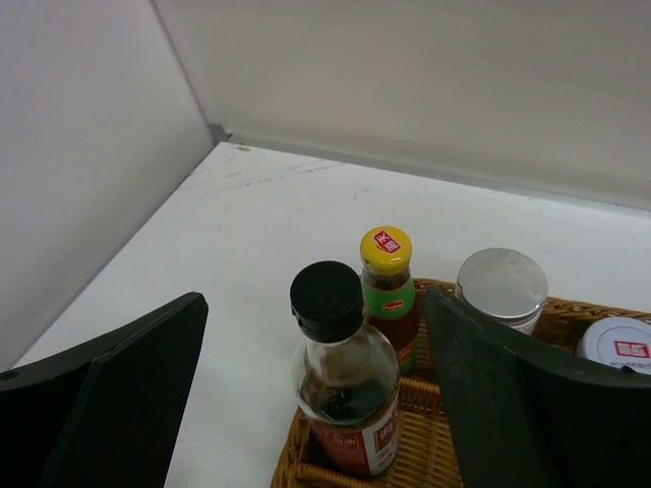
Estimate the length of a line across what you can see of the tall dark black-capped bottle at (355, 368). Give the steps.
Actual size ~ 6.1 cm
Opposite edges: (292, 370), (397, 367)
Size in pixels = sqrt((397 - 292)**2 + (370 - 367)**2) = 105 px
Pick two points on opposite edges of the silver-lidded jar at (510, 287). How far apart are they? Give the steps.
Actual size ~ 5.7 cm
Opposite edges: (461, 266), (544, 303)
Size in pixels = sqrt((544 - 461)**2 + (303 - 266)**2) = 91 px
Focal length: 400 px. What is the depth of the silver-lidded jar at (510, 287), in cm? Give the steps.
Depth = focal length * actual size / size in pixels = 400 * 5.7 / 91 = 25.1 cm
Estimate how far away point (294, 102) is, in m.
0.627
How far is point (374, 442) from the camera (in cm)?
24.7
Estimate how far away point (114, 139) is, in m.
0.607
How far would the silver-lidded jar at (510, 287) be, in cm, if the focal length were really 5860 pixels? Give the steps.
Depth = focal length * actual size / size in pixels = 5860 * 5.7 / 91 = 367.1 cm
